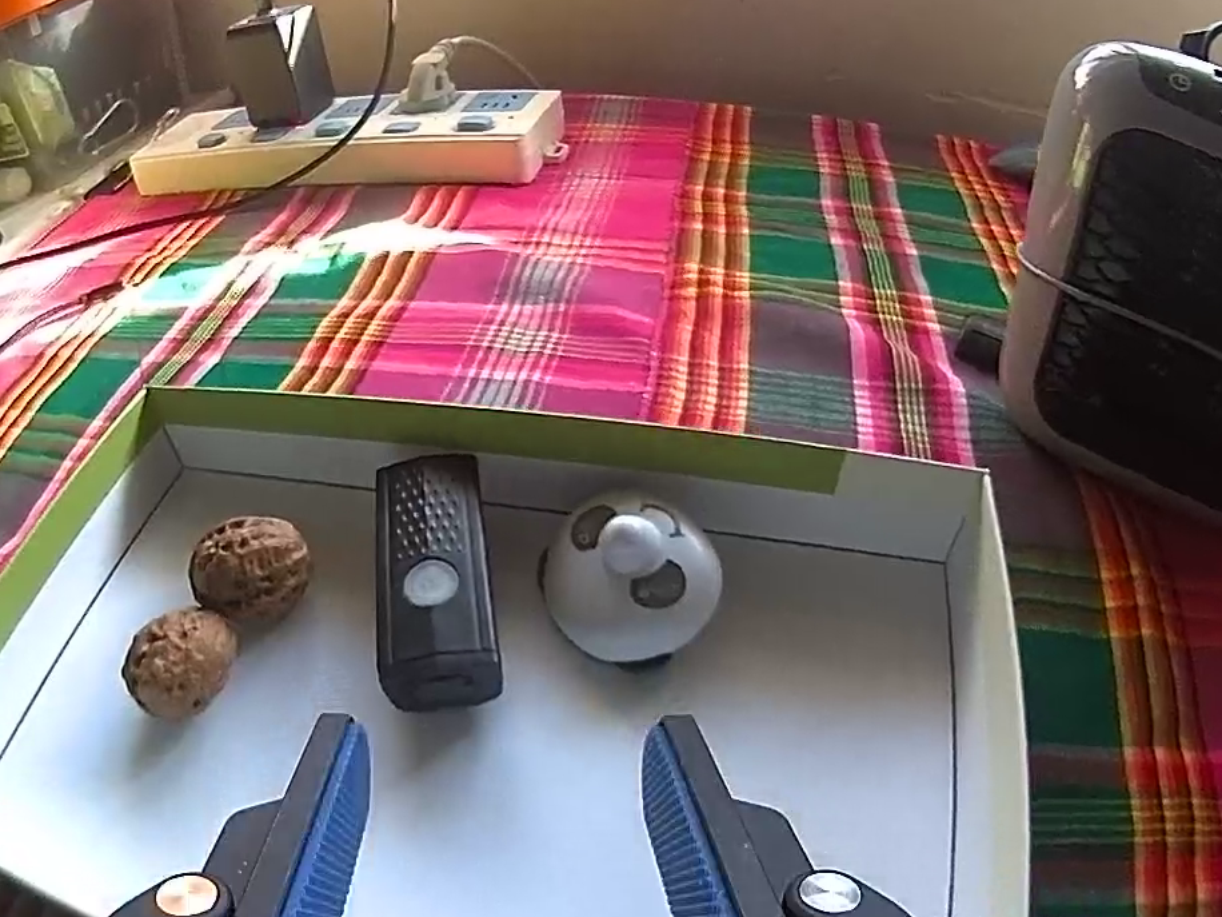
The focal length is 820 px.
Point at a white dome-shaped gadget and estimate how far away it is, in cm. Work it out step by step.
Position in the image: (626, 566)
Edges: (568, 518), (690, 639)
Apparent size = sqrt((690 - 568)^2 + (639 - 518)^2) = 172 px
True size: about 4.2 cm
Distance = focal length * true size / apparent size = 820 * 4.2 / 172 = 20.0 cm
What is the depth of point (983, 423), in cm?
23.2
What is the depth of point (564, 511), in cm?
22.4
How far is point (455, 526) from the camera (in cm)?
19.8
